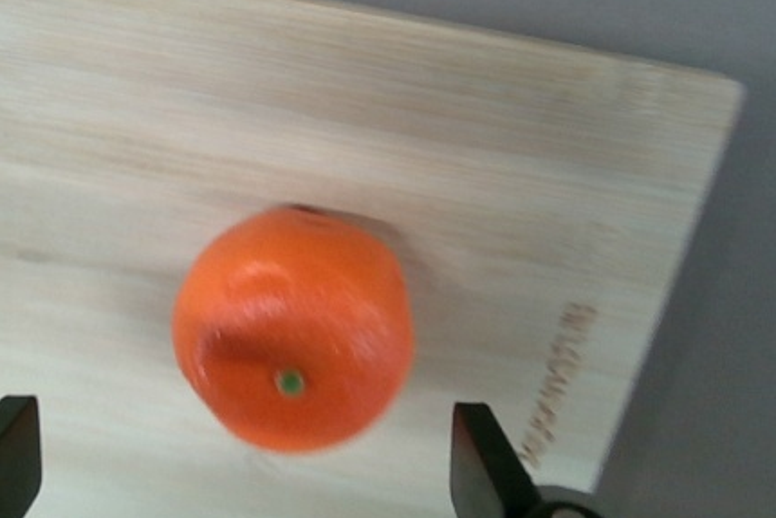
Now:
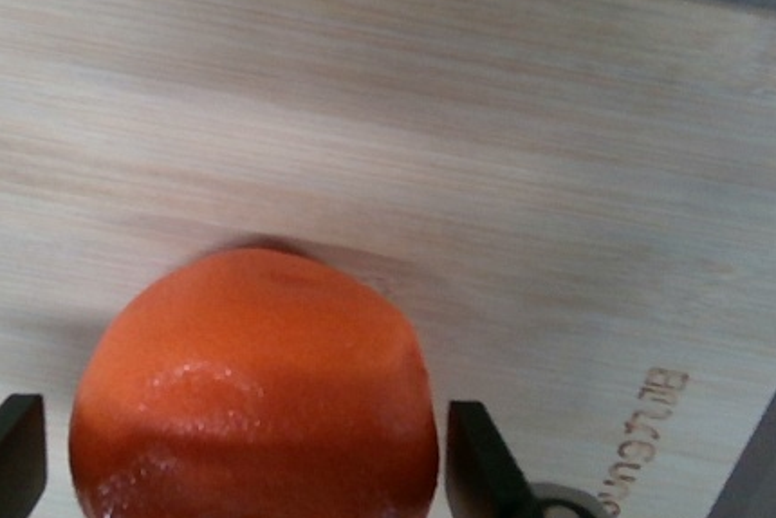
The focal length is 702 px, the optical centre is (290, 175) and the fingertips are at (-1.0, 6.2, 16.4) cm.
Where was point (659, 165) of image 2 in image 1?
[560, 156]
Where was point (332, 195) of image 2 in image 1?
[344, 177]
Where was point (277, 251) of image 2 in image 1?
[307, 212]
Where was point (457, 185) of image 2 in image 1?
[427, 169]
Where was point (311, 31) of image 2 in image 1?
[331, 68]
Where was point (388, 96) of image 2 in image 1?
[381, 110]
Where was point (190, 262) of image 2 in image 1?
[250, 216]
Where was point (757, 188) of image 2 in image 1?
[627, 173]
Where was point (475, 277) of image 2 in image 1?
[440, 234]
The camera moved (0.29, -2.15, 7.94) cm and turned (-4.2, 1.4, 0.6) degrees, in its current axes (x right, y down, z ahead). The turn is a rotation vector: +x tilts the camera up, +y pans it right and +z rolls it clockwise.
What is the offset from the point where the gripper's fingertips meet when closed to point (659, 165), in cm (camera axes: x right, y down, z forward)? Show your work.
Same point in image 1: (560, 156)
Lens distortion: small
With the camera's turn undone = (560, 156) rotated by (4.2, -1.4, -0.6) degrees = (541, 102)
Parallax in x = 541 - 659 = -118 px
Pixels from centre = 541 - 290 = 251 px
Depth = (focal length · move right - pixels from centre · move ahead) / parallax = (702 · 0.29 - 251 · 7.94) / (-118) = (203.58 - 1992.94) / (-118) = -1789.36 / (-118) = 15.2 cm
Right of the camera = (x - centre x) · depth / focal length = (659 - 290) · 15.2 / 702 = 8.0 cm
Down from the camera = (y - centre y) · depth / focal length = (165 - 175) · 15.2 / 702 = -0.2 cm
Offset = (right, down, depth) - fingertips = (8.0, -0.2, 15.2) - (-1.0, 6.2, 16.4) = (9.0, -6.4, -1.2) cm
Would the fingertips close on that exact spot? no
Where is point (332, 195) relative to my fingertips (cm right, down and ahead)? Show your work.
Same point in image 1: (344, 177)
Lens distortion: small
With the camera's turn undone = (344, 177) rotated by (4.2, -1.4, -0.6) degrees = (327, 125)
Parallax in y = 125 - 195 = -70 px
Pixels from centre = 125 - 175 = -50 px
Depth = (focal length · move down - pixels from centre · move ahead) / parallax = (702 · (-2.15) - (-50) · 7.94) / (-70) = (-1509.3 - (-397)) / (-70) = -1112.3 / (-70) = 15.9 cm
Right of the camera = (x - centre x) · depth / focal length = (332 - 290) · 15.9 / 702 = 1.0 cm
Down from the camera = (y - centre y) · depth / focal length = (195 - 175) · 15.9 / 702 = 0.5 cm
Offset = (right, down, depth) - fingertips = (1.0, 0.5, 15.9) - (-1.0, 6.2, 16.4) = (2.0, -5.7, -0.5) cm
Would the fingertips close on that exact spot? no
